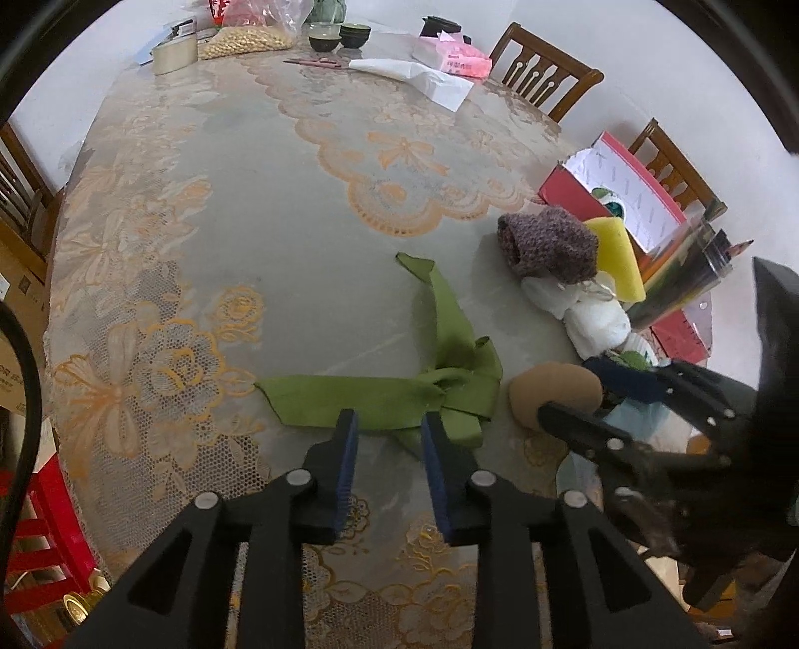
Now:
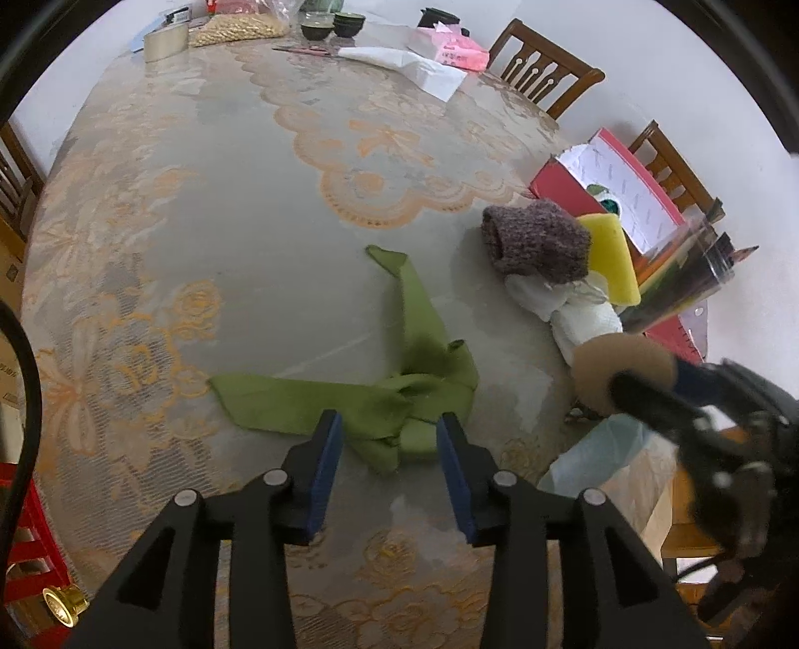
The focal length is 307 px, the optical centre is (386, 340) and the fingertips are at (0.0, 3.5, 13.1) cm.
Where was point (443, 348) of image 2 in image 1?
[471, 345]
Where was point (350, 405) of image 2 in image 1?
[391, 398]
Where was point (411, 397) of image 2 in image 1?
[446, 389]
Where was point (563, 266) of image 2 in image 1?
[574, 267]
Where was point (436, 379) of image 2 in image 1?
[466, 372]
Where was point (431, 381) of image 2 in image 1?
[462, 375]
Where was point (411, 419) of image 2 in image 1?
[446, 409]
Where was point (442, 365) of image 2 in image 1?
[471, 359]
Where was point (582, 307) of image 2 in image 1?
[592, 304]
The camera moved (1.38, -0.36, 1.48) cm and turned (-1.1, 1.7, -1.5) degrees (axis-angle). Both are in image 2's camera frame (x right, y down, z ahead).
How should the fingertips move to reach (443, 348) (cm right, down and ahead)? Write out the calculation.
Same point in image 1: (471, 345)
Lens distortion: too large to triangulate
Depth by eye ≈ 15.2 cm
Right of the camera = (x − centre x) × depth ÷ focal length = (443 − 386) × 15.2 ÷ 307 = 2.8 cm
Down from the camera = (y − centre y) × depth ÷ focal length = (348 − 340) × 15.2 ÷ 307 = 0.4 cm
Offset = (right, down, depth) − fingertips = (2.8, 0.4, 15.2) − (0.0, 3.5, 13.1) = (2.8, -3.1, 2.1) cm
Between the fingers? no
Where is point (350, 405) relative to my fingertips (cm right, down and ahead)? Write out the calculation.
Same point in image 1: (391, 398)
Lens distortion: small
With the camera's turn undone = (391, 398) rotated by (1.1, -1.7, 1.5) degrees = (380, 392)
Shift in x = 380 − 350 = 30 px
Pixels from centre = 380 − 386 = -6 px
Depth = (focal length × move right − pixels from centre × move ahead) ÷ shift = (307 × 1.38 − (-6) × 1.48) ÷ 30 = (423.66 − (-8.88)) ÷ 30 = 432.54 ÷ 30 = 14.4 cm
Right of the camera = (x − centre x) × depth ÷ focal length = (350 − 386) × 14.4 ÷ 307 = -1.7 cm
Down from the camera = (y − centre y) × depth ÷ focal length = (405 − 340) × 14.4 ÷ 307 = 3.0 cm
Offset = (right, down, depth) − fingertips = (-1.7, 3.0, 14.4) − (0.0, 3.5, 13.1) = (-1.7, -0.5, 1.3) cm
Between the fingers? maybe
